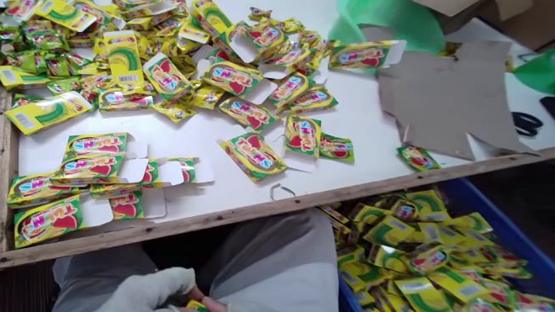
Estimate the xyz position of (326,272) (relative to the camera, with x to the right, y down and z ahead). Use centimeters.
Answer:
(6.9, 24.9, 50.8)

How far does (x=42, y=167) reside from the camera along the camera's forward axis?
0.302 m

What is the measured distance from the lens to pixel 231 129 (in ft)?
1.490

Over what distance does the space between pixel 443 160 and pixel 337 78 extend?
0.265 meters

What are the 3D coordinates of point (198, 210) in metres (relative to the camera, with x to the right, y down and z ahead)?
(-0.108, 0.103, 0.368)

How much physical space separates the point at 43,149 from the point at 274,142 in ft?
1.253

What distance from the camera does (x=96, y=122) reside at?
0.369 metres

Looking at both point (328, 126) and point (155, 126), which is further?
point (328, 126)

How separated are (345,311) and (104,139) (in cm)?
67.6

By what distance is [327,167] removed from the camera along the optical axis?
0.488 m

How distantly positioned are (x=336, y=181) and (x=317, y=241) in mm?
151

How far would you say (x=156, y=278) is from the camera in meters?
0.255

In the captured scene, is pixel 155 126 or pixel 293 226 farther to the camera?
pixel 293 226

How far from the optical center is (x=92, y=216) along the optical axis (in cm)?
28.2

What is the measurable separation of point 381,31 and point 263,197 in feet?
2.064

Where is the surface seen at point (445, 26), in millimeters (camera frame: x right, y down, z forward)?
(333, -368, 712)

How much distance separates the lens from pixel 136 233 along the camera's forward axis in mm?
295

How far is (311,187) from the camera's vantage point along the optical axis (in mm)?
460

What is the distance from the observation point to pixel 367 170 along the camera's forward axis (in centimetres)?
52.2

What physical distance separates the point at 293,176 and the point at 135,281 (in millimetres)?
293
